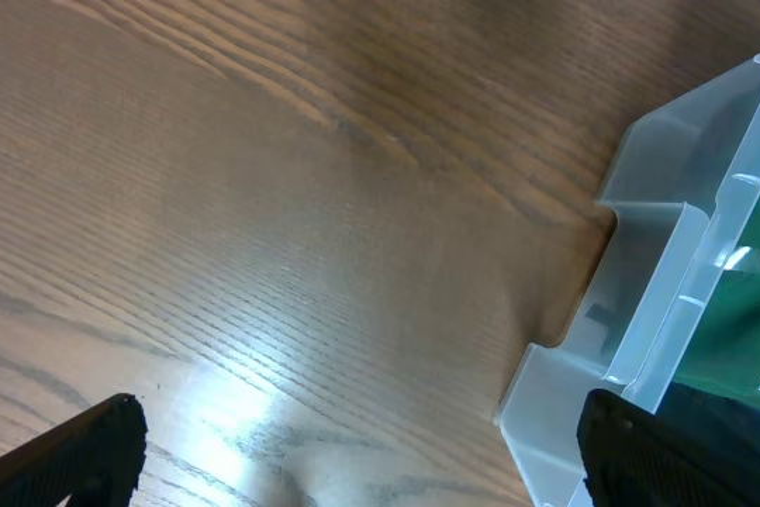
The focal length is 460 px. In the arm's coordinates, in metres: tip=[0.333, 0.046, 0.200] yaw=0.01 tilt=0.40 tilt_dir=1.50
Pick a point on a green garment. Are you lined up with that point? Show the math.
Green garment: at (745, 344)
Where the gripper would land: (338, 288)
Error right in the image ≈ 0.194 m
Error up in the image ≈ -0.014 m
Image right, in the arm's axes = (cos(yaw), sin(yaw)) = (cos(0.01), sin(0.01)) = (1.000, 0.010)
Image up, in the arm's axes = (-sin(yaw), cos(yaw)) = (-0.010, 1.000)
Move = error right × image right + error up × image up = 0.194 × (1.000, 0.010) + (-0.014) × (-0.010, 1.000) = (0.194, -0.012) m
Goal = tip + move = (0.333, 0.046) + (0.194, -0.012) = (0.527, 0.034) m
Length of the move = √(0.194² + (-0.012)²) = 0.194 m
Lined up (within 0.02 m)? 0.194 ≥ 0.02, so no
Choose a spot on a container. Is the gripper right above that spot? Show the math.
Container: at (701, 148)
Where the gripper would land: (338, 288)
Error right in the image ≈ 0.186 m
Error up in the image ≈ 0.083 m
Image right, in the arm's axes = (cos(yaw), sin(yaw)) = (cos(0.01), sin(0.01)) = (1.000, 0.010)
Image up, in the arm's axes = (-sin(yaw), cos(yaw)) = (-0.010, 1.000)
Move = error right × image right + error up × image up = 0.186 × (1.000, 0.010) + 0.083 × (-0.010, 1.000) = (0.185, 0.085) m
Goal = tip + move = (0.333, 0.046) + (0.185, 0.085) = (0.518, 0.131) m
Length of the move = √(0.185² + 0.085²) = 0.204 m
Lined up (within 0.02 m)? 0.204 ≥ 0.02, so no
